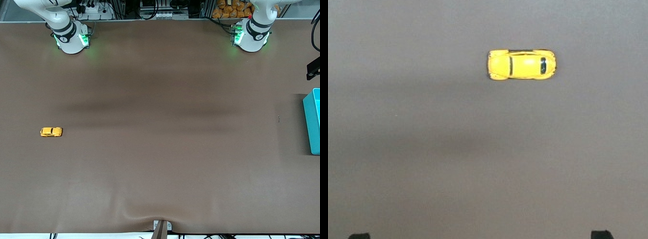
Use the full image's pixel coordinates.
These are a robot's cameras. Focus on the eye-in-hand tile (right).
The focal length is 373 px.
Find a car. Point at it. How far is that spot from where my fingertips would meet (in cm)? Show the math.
Where the fingertips would meet: at (482, 237), depth ≈ 16.4 cm
Car: at (522, 64), depth ≈ 55.3 cm
Ahead = object depth − fingertip depth = 55.3 − 16.4 = 38.9 cm
Right of the fingertips ≈ 3.4 cm
Down from the fingertips ≈ -11.6 cm
Total distance = √(ahead² + right² + down²) = √(38.9² + 3.4² + (-11.6)²) = 40.7 cm
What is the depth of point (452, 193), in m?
0.643
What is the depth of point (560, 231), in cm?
64.9
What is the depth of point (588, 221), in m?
0.642
